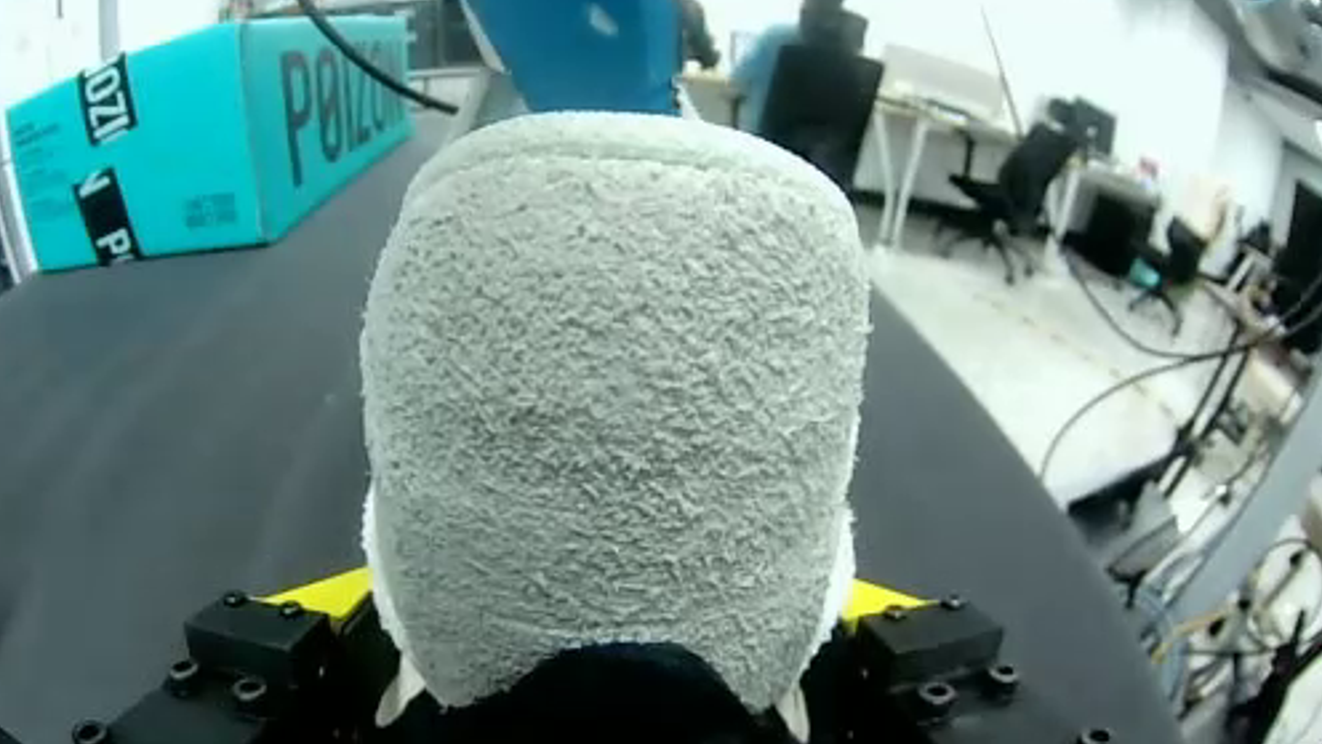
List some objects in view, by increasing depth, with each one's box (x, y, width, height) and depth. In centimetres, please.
1. turquoise cardboard box: [8, 16, 400, 253], 28.4 cm
2. black office chair: [938, 123, 141, 162], 237.0 cm
3. white desk: [872, 96, 146, 149], 240.6 cm

